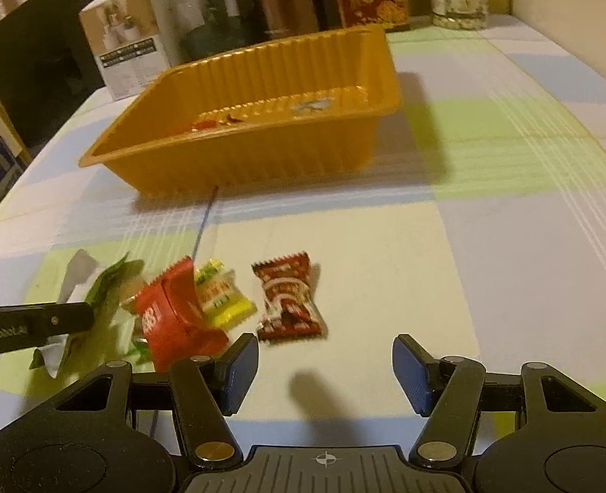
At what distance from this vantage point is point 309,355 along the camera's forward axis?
7.62 inches

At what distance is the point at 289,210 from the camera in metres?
0.28

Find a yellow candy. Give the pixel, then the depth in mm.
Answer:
(220, 296), 219 mm

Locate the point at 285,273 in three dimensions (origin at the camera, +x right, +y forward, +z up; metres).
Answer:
(-0.010, 0.218, -0.015)

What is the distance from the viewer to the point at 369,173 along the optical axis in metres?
0.29

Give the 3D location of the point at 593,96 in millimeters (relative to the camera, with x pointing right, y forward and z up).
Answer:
(325, 312, 173)

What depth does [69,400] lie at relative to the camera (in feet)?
0.22

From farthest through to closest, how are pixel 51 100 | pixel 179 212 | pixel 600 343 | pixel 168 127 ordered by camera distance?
pixel 51 100
pixel 168 127
pixel 179 212
pixel 600 343

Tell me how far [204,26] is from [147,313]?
49.1 cm

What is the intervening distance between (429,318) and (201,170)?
0.21 m

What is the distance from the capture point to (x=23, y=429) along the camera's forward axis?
0.172ft

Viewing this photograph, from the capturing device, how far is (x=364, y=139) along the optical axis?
10.26 inches

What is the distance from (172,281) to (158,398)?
13.0 centimetres

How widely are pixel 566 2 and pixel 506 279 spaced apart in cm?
49.2

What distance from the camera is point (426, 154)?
28.9 centimetres

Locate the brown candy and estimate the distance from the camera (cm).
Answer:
[289,301], 20.2 cm

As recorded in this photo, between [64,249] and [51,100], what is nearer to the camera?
[64,249]

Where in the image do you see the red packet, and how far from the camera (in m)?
[175, 316], 0.189 m

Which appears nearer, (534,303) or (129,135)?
(534,303)

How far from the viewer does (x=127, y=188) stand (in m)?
0.36
